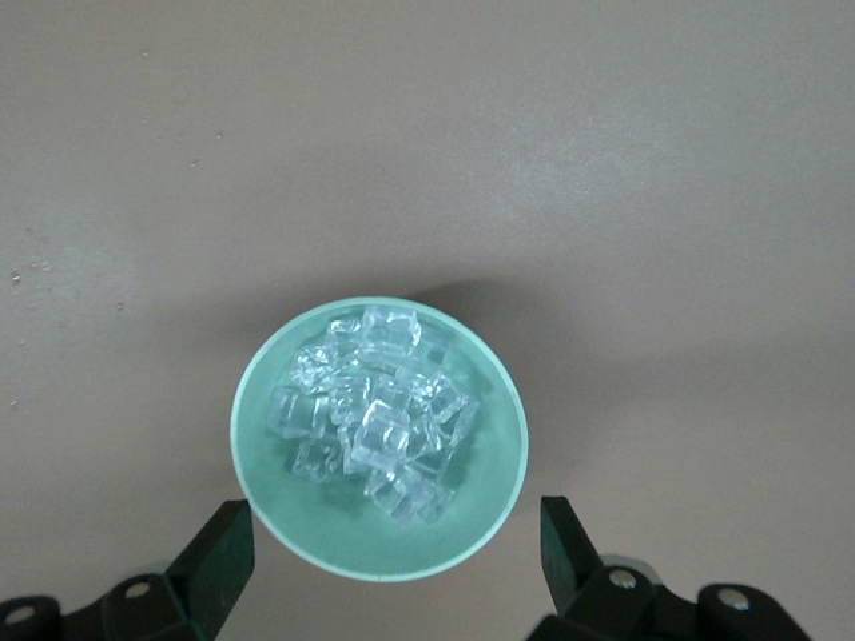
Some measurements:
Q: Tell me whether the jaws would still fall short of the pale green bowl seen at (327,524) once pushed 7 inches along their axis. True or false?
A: false
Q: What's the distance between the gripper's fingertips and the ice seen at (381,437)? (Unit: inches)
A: around 3.7 inches
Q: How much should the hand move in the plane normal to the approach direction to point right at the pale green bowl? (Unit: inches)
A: 1.6 inches to the left, 2.1 inches down
